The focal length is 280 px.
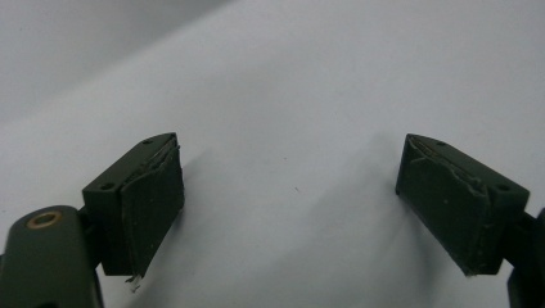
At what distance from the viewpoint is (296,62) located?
0.13 meters

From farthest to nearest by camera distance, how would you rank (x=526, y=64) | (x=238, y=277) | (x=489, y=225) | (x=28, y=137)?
(x=526, y=64)
(x=28, y=137)
(x=238, y=277)
(x=489, y=225)

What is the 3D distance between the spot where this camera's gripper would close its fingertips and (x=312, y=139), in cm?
1.1

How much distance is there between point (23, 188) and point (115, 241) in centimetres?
7.1

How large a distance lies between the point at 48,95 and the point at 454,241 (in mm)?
162

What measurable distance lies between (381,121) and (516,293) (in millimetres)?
73

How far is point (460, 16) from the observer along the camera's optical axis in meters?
0.15

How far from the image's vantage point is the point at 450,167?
0.07m

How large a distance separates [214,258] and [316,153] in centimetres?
5.5

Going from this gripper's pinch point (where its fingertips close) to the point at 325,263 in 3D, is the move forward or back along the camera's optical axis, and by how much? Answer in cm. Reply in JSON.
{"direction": "back", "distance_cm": 1.7}

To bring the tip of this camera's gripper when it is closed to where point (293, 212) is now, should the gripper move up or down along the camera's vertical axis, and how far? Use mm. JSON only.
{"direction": "down", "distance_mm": 19}

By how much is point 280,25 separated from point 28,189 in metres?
0.13

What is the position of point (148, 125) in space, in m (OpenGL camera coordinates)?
(-0.052, 0.012, -0.116)

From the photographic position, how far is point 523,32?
14.4 cm

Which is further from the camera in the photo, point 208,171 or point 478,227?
point 208,171

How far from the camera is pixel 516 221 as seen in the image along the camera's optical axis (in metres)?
0.06

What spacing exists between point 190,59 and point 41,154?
0.07 m

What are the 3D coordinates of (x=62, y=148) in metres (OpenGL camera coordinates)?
(-0.084, 0.002, -0.111)

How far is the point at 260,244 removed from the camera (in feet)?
0.32

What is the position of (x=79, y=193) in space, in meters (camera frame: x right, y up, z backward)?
(-0.072, -0.014, -0.103)

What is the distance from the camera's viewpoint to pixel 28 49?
0.436 ft

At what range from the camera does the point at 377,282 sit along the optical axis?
0.09 meters

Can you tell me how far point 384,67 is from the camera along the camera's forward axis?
132 millimetres

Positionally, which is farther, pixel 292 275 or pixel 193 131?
pixel 193 131

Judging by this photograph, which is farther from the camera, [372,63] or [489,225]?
[372,63]

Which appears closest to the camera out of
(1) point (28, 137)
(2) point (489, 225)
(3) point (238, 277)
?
(2) point (489, 225)

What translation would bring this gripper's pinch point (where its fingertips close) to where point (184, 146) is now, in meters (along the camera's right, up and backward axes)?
(-0.045, 0.005, -0.001)
